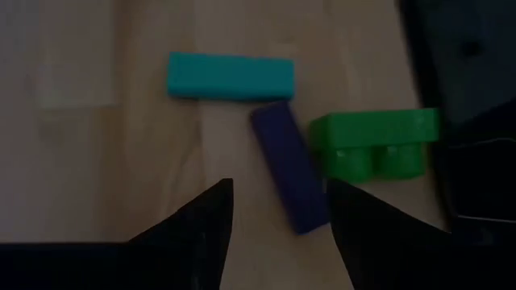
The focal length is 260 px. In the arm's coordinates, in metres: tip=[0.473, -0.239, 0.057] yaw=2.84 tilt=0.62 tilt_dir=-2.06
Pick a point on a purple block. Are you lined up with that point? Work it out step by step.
Purple block: pixel (288, 164)
Spot straight below the gripper: (266, 200)
Gap right in the picture ~ 0.010 m
Gap up in the picture ~ 0.019 m
Picture right, in the arm's axes = (cos(yaw), sin(yaw)) = (cos(2.84), sin(2.84)) = (-0.955, 0.297)
Picture up, in the arm's axes = (-sin(yaw), cos(yaw)) = (-0.297, -0.955)
Move = gap right * picture right + gap up * picture up = 0.010 * (-0.955, 0.297) + 0.019 * (-0.297, -0.955) = (-0.015, -0.015) m
Goal = tip + move = (0.473, -0.239) + (-0.015, -0.015) = (0.458, -0.254) m
Distance to move = sqrt((-0.015)**2 + (-0.015)**2) = 0.021 m
Lined up (within 0.02 m)? 0.021 >= 0.02, so no
